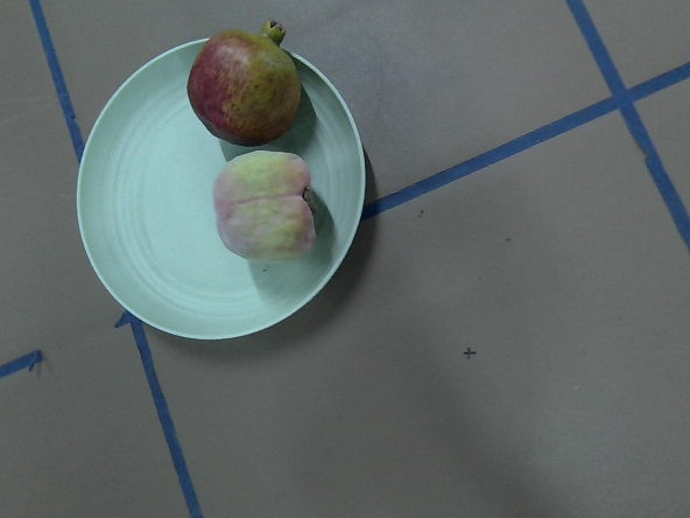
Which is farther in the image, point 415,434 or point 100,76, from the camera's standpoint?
point 100,76

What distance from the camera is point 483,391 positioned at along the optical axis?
379mm

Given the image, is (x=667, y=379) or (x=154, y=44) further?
(x=154, y=44)

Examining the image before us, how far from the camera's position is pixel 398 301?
0.396 metres

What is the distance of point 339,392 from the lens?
0.399 m

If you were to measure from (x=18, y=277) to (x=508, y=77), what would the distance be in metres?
0.429

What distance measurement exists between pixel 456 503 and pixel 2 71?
1.702 feet

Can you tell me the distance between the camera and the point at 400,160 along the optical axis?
1.324 ft

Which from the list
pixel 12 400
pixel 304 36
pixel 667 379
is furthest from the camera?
pixel 12 400

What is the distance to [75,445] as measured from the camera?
1.442 feet

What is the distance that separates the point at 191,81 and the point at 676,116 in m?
0.334

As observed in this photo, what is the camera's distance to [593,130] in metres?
0.377

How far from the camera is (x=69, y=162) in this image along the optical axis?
1.508 ft

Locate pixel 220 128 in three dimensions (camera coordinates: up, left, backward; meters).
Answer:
(0.089, 0.085, -0.371)

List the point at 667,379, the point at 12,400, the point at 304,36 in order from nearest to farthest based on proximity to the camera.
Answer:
1. the point at 667,379
2. the point at 304,36
3. the point at 12,400

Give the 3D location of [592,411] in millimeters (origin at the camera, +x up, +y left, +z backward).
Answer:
(-104, -169, -364)

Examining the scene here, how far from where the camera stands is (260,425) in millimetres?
410

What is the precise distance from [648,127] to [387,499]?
32.0 centimetres

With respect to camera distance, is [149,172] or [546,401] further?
[149,172]

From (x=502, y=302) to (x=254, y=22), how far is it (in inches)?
11.54

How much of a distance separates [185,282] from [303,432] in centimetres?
14.5

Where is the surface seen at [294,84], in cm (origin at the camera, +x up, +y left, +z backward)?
(12.2, 3.5, -37.8)

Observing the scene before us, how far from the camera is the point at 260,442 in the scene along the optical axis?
409mm
